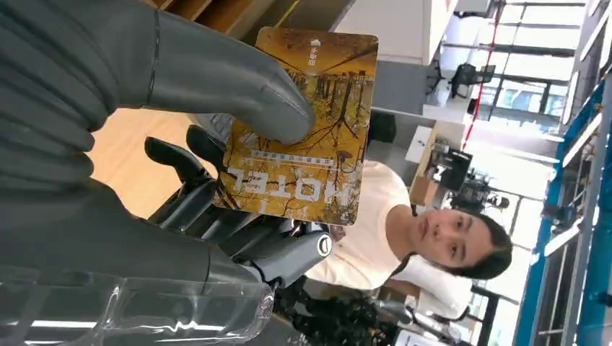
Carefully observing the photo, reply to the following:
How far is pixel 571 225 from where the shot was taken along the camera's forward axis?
12.733 ft

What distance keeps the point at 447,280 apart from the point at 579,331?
2950 mm

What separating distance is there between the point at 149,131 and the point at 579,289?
4.754 meters

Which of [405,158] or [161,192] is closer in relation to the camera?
[161,192]

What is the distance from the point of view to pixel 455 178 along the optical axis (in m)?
2.960

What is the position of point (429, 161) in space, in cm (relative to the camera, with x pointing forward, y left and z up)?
(301.4, -119.0, 13.9)

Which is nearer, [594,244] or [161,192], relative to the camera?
[161,192]

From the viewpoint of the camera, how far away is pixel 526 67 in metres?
5.210

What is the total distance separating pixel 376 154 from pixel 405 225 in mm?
2545

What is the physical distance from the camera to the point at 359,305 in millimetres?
2054

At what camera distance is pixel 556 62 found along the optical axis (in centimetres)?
502.8

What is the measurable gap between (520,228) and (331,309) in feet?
13.617

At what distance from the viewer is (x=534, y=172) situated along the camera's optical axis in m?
4.776

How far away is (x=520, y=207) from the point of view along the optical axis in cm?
479.6

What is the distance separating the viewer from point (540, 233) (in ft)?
15.244

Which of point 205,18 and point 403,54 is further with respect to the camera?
point 403,54

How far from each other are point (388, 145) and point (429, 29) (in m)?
2.750

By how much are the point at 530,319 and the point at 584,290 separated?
5.503 feet

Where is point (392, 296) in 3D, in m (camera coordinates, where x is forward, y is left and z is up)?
(2.253, -0.625, -0.880)

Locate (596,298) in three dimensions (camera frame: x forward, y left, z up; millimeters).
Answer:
(3439, -3217, -1365)

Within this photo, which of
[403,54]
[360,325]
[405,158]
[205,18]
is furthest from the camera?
[405,158]

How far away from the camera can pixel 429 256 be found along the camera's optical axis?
0.843 metres

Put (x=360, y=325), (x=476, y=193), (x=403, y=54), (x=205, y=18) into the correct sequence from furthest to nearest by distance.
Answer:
(x=476, y=193)
(x=360, y=325)
(x=403, y=54)
(x=205, y=18)
